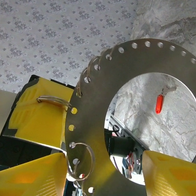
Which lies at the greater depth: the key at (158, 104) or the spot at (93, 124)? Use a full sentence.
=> Measured from the camera, the farther of the key at (158, 104) and the spot at (93, 124) is the key at (158, 104).
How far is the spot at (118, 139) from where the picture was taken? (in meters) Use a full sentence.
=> Seen from the camera, the spot at (118, 139) lies at a depth of 0.491 m.
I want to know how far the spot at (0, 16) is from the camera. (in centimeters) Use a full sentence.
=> Along the camera's viewing axis, the spot at (0, 16) is 70.1 cm out.
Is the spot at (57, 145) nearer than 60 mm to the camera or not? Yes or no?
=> No.
